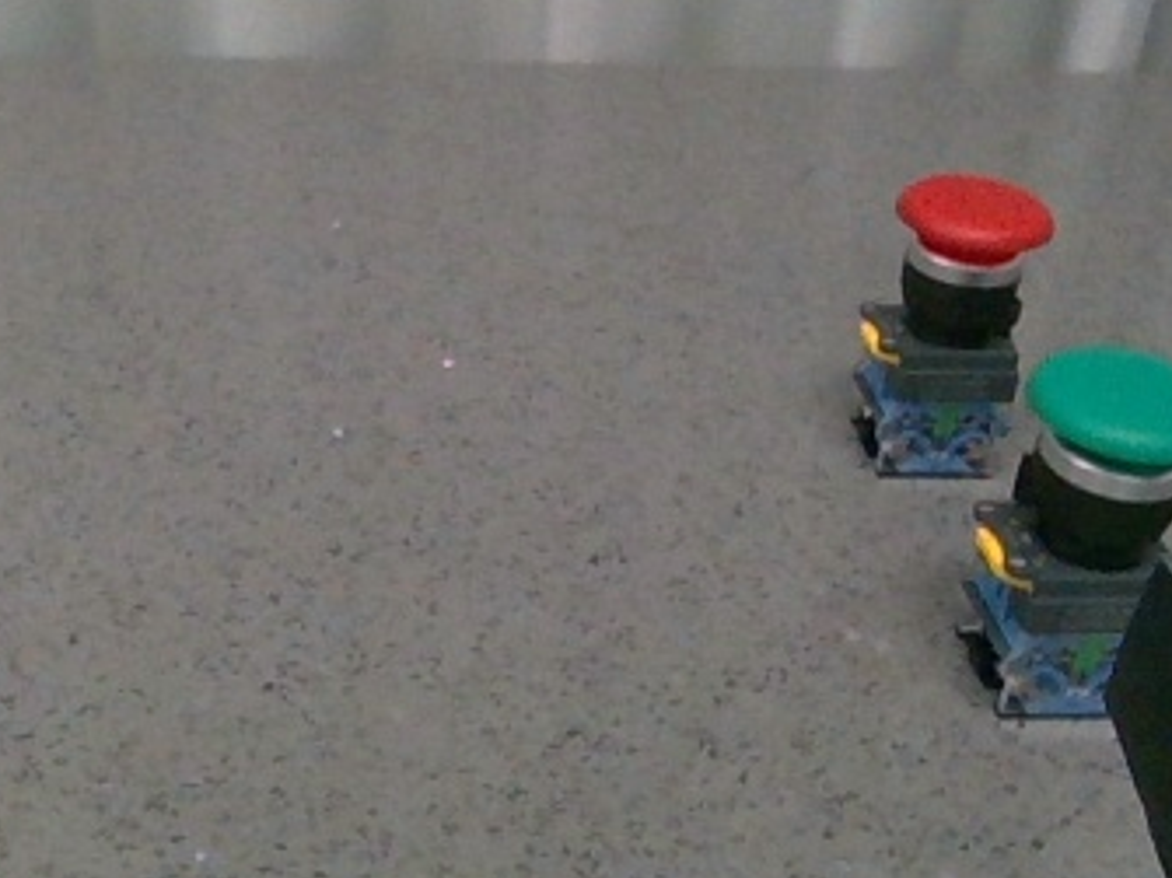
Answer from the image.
Q: If only the left half of the picture were blacked out, would the red-capped button located at (977, 222) be mostly blacked out too?
A: no
Q: Reading the image from its top edge downward, does the green-capped button located at (1124, 407) come before the red-capped button located at (977, 222)?
A: no
Q: If the red-capped button located at (977, 222) were slid straight up to the top edge of the photo, would it still be in the left half?
A: no
